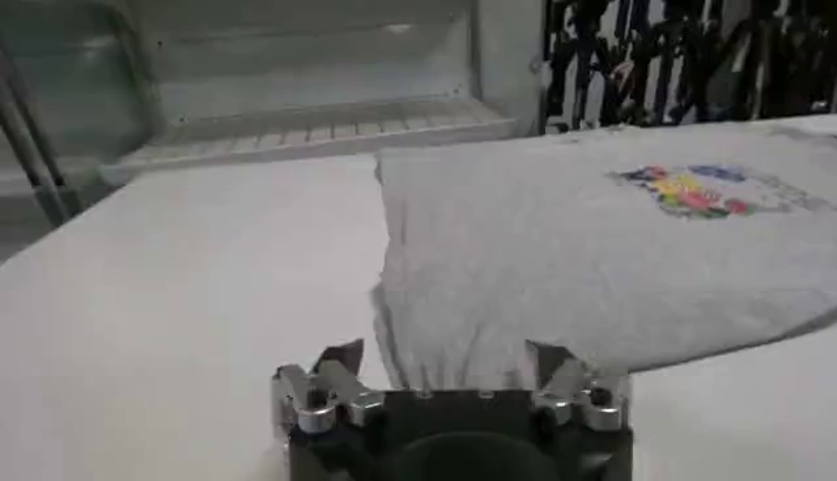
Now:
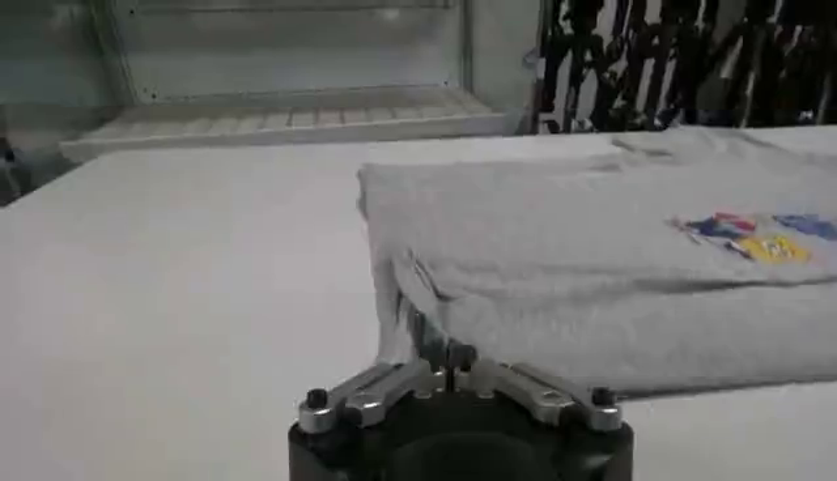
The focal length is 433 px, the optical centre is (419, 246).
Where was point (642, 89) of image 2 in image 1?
[650, 87]
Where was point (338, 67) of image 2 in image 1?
[352, 83]
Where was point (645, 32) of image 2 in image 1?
[650, 31]
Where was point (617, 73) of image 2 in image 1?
[624, 74]
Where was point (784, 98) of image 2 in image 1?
[796, 89]
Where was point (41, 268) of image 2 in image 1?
[100, 271]
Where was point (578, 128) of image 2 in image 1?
[587, 129]
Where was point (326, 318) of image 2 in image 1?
[344, 303]
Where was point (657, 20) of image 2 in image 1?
[661, 19]
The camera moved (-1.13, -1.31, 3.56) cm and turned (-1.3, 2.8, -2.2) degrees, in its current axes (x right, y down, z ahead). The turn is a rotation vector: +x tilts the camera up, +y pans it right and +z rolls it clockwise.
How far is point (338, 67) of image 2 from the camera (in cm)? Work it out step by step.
Match in image 1: (352, 83)
Lens distortion: small
Corrected for the turn = (352, 83) rotated by (1.3, -2.8, 2.2) degrees = (336, 67)
Disparity in x = 336 - 338 = -2 px, too small to triangulate
Depth: about 119.8 cm
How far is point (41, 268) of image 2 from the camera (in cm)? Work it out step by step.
Match in image 1: (100, 271)
Lens distortion: small
Corrected for the turn = (100, 271) rotated by (1.3, -2.8, 2.2) degrees = (66, 249)
Disparity in x = 66 - 41 = 25 px
Pixels from centre = 66 - 419 = -353 px
Depth = (focal length * move right - pixels from centre * move ahead) / disparity = (433 * (-1.13) - (-353) * 3.56) / 25 = (-489.29 - (-1256.68)) / 25 = 767.39 / 25 = 30.7 cm
